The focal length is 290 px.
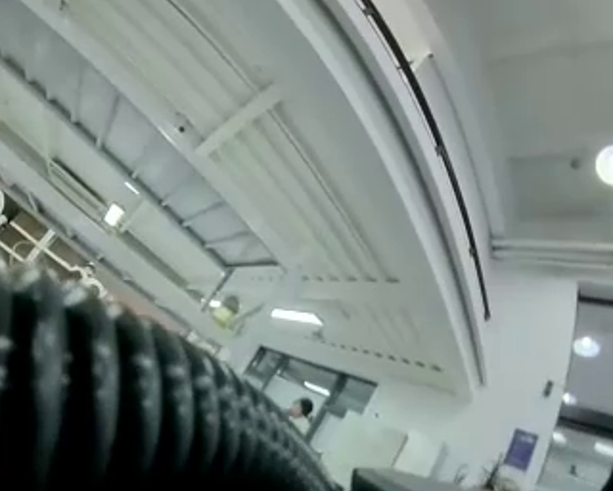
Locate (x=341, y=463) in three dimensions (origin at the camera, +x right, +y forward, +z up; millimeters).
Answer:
(536, 2965, -2684)

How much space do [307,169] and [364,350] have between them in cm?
315.1

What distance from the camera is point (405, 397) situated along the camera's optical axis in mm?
3514

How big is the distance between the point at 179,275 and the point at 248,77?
14.355 feet

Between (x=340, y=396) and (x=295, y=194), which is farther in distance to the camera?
(x=340, y=396)

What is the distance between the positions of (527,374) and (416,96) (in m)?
3.291

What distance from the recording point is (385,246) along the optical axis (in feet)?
8.255

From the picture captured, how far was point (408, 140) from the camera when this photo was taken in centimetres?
174.5

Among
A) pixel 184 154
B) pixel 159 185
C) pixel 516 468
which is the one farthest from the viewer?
pixel 516 468

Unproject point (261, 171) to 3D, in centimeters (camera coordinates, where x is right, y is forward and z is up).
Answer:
(-37.4, 252.7, 64.3)

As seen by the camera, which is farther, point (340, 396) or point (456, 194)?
point (340, 396)

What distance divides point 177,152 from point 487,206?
14.264 ft

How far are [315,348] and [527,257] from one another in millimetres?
3613

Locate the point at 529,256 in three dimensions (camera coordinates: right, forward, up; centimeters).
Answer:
(322.3, 379.8, 2.0)

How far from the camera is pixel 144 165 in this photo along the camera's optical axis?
1.210 m

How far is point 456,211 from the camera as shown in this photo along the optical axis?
2087 millimetres

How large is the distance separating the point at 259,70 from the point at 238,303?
1515 millimetres

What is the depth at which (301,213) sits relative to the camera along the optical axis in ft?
8.935

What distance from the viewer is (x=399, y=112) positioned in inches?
64.87

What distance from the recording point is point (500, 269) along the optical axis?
13.673 feet

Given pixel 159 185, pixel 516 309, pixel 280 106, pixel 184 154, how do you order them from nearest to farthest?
pixel 184 154 → pixel 159 185 → pixel 280 106 → pixel 516 309

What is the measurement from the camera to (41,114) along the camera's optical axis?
10.389 feet

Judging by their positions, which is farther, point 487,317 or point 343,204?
point 487,317
